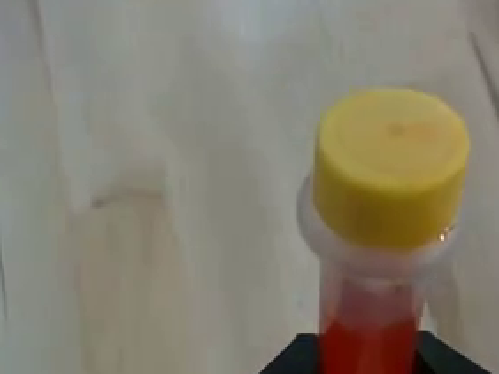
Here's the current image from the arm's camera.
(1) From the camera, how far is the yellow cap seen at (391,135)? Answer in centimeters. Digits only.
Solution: 5.8
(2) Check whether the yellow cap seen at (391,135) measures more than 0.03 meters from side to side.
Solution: No
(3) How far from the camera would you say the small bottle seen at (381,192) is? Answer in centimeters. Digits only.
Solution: 5.6
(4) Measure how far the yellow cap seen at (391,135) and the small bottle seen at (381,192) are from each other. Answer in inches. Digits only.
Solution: 0.3
